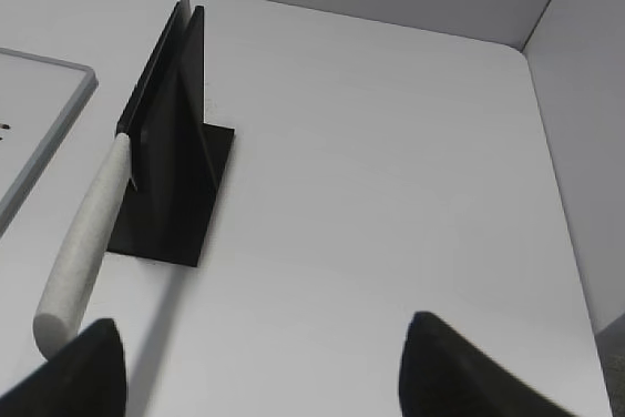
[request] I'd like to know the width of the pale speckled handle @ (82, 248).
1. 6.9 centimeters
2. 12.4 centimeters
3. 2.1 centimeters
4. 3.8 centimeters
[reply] 3
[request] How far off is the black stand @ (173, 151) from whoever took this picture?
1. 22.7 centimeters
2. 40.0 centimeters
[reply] 2
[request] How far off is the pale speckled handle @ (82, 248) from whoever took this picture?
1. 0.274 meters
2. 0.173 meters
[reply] 1
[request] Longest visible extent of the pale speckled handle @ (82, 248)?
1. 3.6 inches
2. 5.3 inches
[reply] 2
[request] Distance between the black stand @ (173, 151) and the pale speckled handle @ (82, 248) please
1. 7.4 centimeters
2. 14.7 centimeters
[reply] 2
